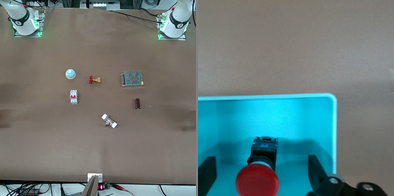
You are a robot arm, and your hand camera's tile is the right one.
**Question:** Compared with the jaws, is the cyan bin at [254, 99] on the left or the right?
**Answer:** left

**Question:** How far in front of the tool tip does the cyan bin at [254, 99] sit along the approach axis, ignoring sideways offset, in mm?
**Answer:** 49 millimeters

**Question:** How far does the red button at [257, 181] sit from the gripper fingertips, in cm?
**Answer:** 3.1 centimeters

